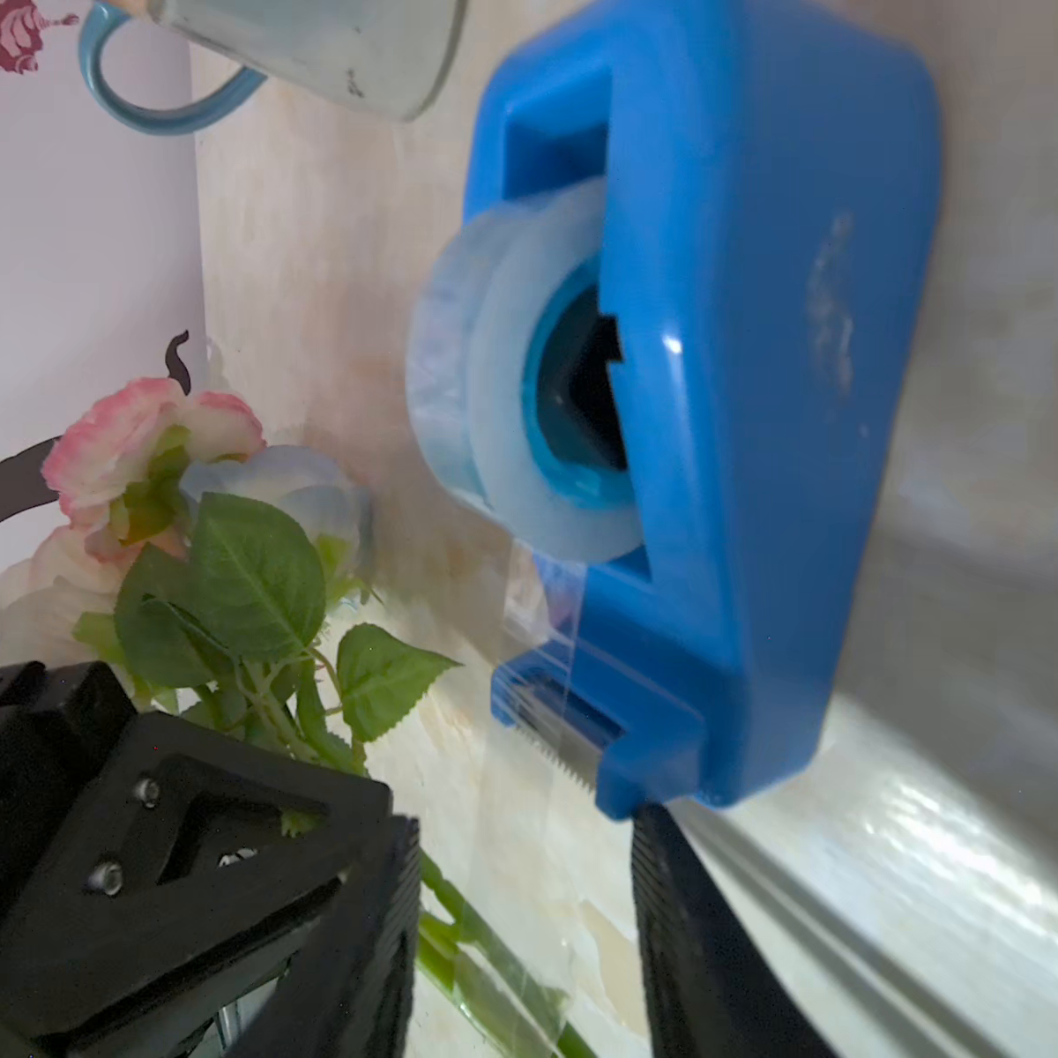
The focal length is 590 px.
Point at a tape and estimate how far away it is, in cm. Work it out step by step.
Position in the image: (513, 339)
Opposite edges: (407, 390), (604, 370)
Apparent size = √((604 − 407)² + (390 − 370)²) = 198 px
Actual size ≈ 2.8 cm
Distance = focal length × actual size ÷ apparent size = 590 × 2.8 ÷ 198 = 8.3 cm
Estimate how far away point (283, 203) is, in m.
0.328
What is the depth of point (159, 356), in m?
0.571
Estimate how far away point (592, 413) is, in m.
0.085
